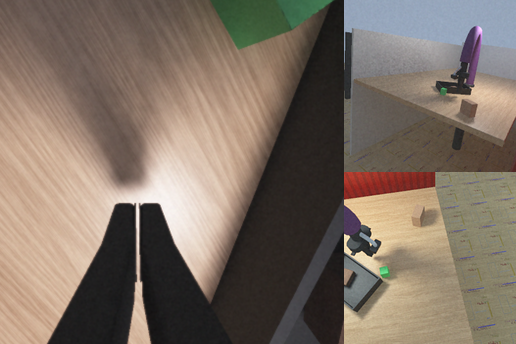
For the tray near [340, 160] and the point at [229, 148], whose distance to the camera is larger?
the point at [229, 148]
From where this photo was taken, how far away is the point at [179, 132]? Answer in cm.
roughly 12.6 cm
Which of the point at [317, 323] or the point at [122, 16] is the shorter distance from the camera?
the point at [122, 16]
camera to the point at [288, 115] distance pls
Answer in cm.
roughly 12.8 cm
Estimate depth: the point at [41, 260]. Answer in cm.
roughly 13.7 cm
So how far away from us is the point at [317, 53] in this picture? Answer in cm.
roughly 11.9 cm
